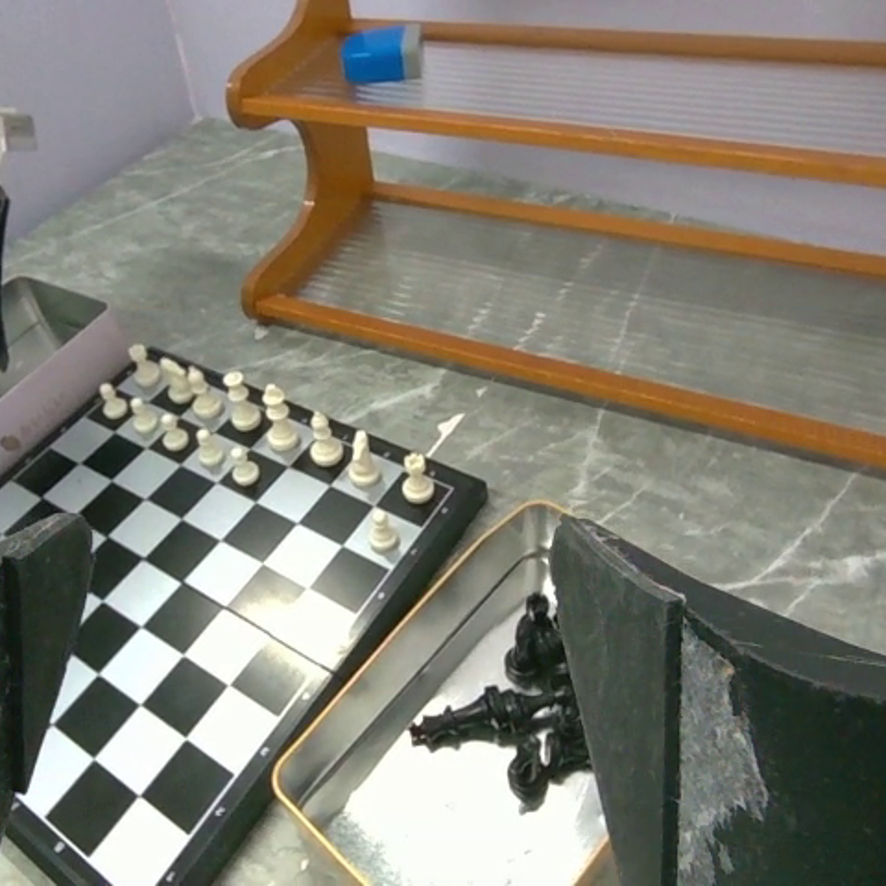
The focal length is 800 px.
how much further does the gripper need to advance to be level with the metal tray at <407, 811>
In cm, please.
2.1 cm.

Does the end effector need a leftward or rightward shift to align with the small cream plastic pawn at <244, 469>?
Left.

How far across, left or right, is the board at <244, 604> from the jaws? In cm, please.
5.0 cm left.

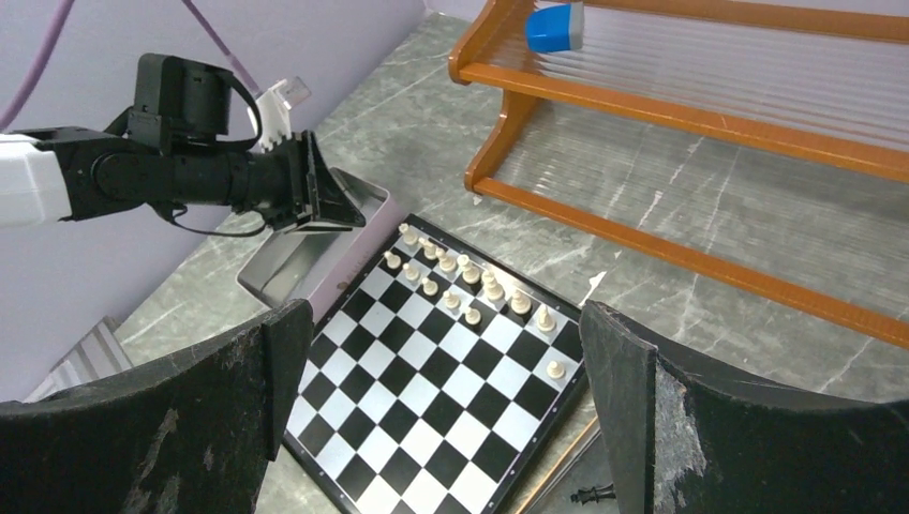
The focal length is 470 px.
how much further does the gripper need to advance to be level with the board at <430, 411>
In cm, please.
9.0 cm.

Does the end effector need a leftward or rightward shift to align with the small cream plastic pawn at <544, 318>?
Right.

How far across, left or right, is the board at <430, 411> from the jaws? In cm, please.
2.6 cm left.

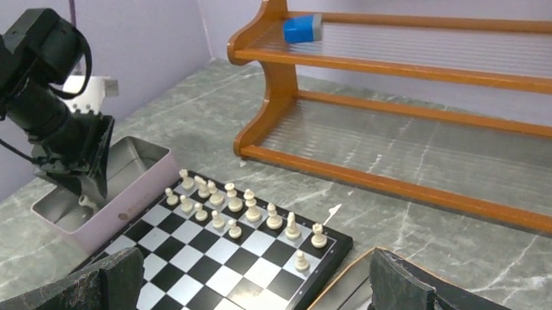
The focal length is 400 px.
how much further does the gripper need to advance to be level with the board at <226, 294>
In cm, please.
12.8 cm.

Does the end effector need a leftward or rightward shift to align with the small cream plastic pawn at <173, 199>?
Left.

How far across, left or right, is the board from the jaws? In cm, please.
4.2 cm left.

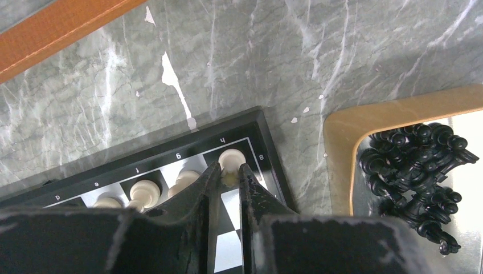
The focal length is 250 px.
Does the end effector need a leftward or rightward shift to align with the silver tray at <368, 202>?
Right.

